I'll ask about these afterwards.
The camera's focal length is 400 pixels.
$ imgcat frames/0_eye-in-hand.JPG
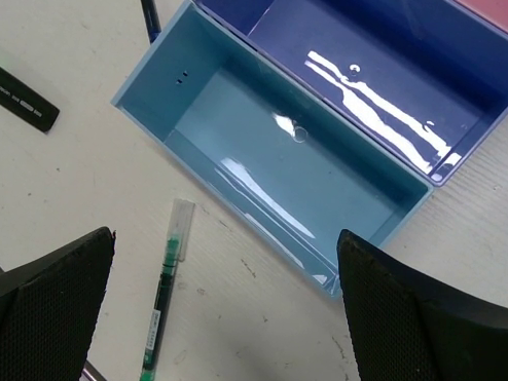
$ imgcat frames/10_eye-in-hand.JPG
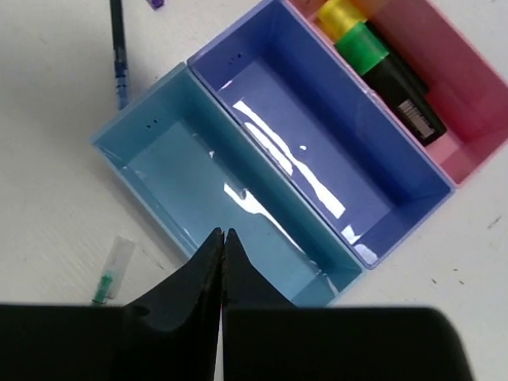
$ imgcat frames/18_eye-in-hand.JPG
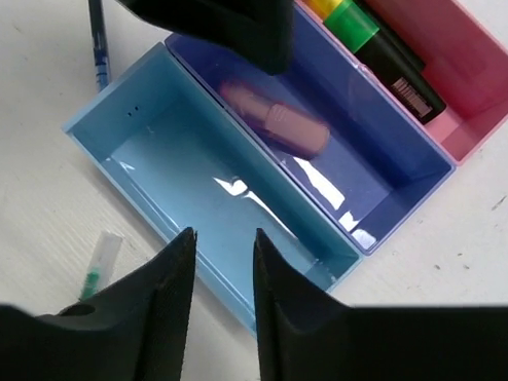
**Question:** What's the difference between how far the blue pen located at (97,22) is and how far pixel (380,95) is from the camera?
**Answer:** approx. 2.4 inches

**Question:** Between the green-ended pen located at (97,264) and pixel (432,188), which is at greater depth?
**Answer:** the green-ended pen located at (97,264)

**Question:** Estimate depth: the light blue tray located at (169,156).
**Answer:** approx. 11.4 inches

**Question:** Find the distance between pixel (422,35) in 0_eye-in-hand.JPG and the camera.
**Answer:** approx. 9.3 inches

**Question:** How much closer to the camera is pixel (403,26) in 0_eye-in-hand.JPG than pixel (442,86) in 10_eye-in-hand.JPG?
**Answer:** 2.3 inches

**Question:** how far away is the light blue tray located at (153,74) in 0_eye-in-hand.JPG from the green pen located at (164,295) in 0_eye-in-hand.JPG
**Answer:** approx. 6.1 inches

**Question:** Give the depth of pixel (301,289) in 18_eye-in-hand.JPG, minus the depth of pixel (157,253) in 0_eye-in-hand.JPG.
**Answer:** -8.3 inches

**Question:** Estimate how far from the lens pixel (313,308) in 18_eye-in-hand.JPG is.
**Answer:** approx. 3.1 inches

